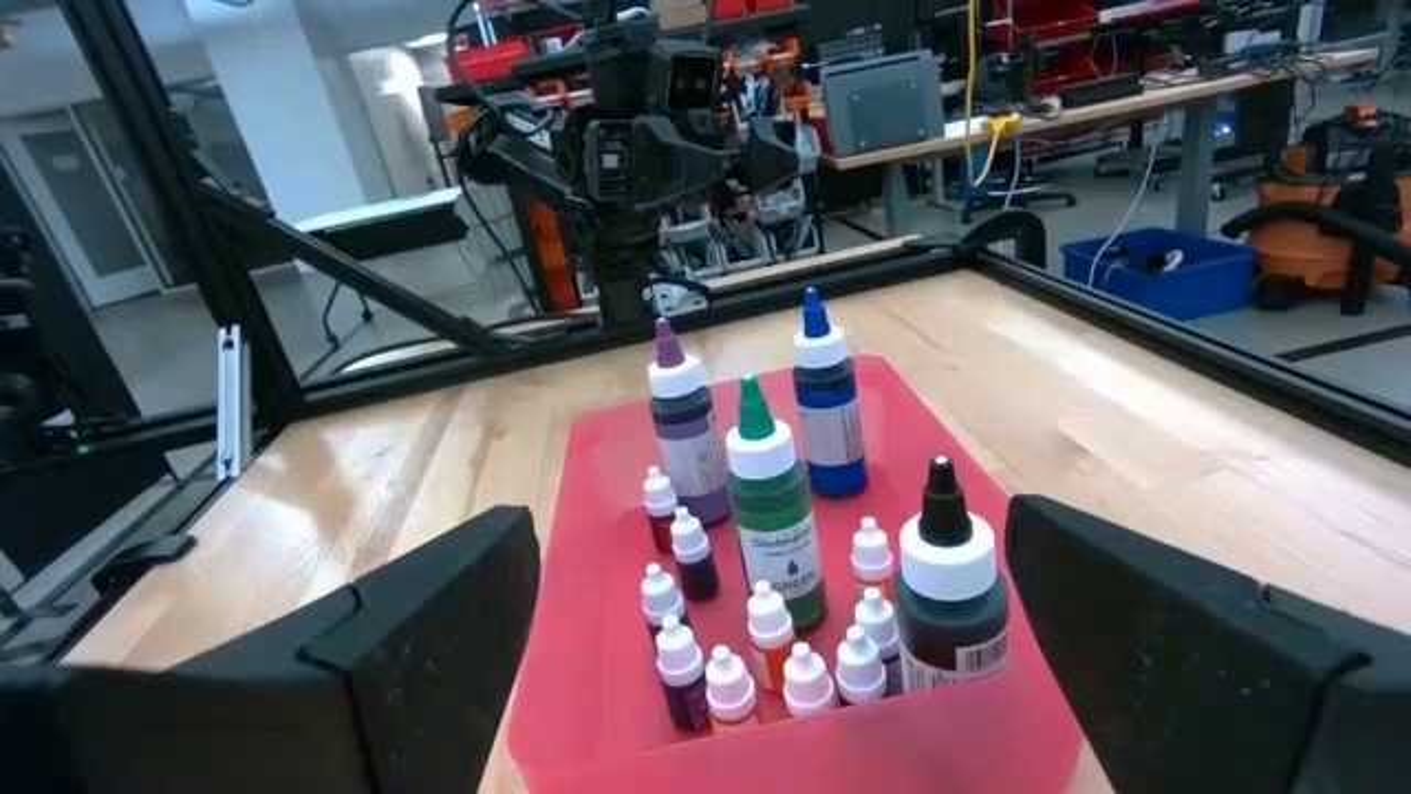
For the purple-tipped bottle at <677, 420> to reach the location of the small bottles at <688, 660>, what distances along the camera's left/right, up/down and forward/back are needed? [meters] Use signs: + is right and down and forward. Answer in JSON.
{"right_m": 0.009, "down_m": 0.088, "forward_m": -0.113}

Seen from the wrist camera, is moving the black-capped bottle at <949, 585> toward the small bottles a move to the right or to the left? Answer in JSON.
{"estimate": "left"}

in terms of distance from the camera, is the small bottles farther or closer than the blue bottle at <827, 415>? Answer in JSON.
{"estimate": "closer"}

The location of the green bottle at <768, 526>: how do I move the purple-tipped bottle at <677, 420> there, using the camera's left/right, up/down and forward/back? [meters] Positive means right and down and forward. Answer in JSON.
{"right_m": 0.041, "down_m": 0.041, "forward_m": -0.089}

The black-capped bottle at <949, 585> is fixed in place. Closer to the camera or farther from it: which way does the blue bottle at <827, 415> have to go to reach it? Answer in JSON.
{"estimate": "closer"}

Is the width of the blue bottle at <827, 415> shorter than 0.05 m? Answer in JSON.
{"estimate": true}

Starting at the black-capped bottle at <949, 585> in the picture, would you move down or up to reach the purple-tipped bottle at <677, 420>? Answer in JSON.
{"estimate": "up"}

